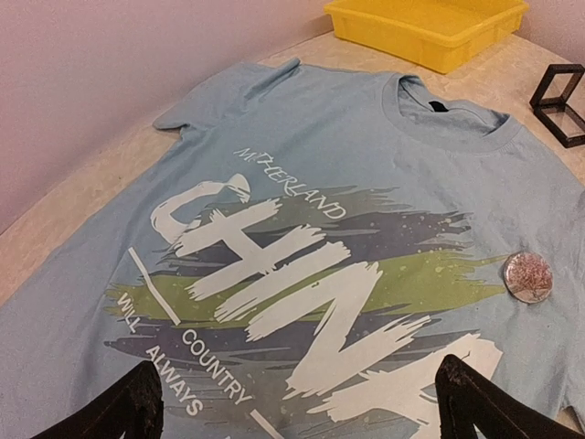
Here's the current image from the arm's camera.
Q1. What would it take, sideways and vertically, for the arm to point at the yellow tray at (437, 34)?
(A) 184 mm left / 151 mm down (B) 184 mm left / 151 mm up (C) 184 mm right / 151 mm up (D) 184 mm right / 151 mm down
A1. (C)

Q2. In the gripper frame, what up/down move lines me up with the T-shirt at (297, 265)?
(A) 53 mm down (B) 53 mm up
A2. (A)

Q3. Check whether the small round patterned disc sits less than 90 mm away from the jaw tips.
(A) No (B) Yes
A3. (A)

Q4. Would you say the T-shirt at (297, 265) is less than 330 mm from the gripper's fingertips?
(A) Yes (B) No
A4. (A)

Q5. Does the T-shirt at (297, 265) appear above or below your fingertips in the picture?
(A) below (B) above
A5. (B)

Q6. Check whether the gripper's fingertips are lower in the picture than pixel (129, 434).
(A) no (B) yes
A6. (A)

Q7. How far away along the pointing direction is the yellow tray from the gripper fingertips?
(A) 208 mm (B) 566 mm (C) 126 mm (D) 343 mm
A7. (D)

